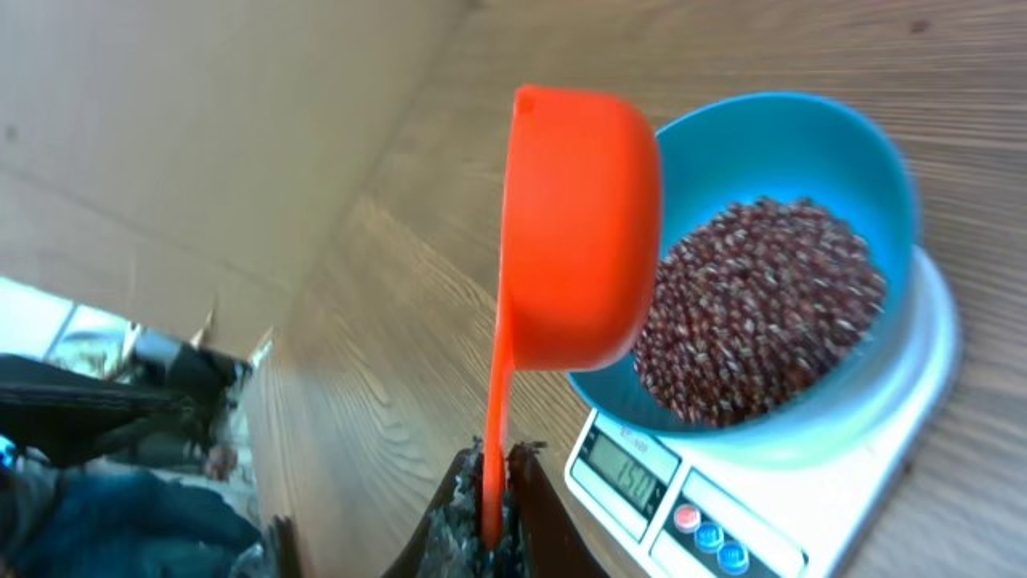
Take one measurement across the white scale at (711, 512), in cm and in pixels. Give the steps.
True size: about 18.4 cm
Opposite edges: (619, 539), (954, 371)
Apparent size = sqrt((954 - 619)^2 + (539 - 371)^2) = 375 px
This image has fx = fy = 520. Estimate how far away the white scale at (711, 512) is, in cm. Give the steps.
Distance = focal length * true size / apparent size = 520 * 18.4 / 375 = 25.5 cm
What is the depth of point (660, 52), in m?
0.48
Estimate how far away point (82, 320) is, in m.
2.99
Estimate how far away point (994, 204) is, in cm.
24.7
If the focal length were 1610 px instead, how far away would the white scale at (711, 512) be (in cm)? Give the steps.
Distance = focal length * true size / apparent size = 1610 * 18.4 / 375 = 79.0 cm
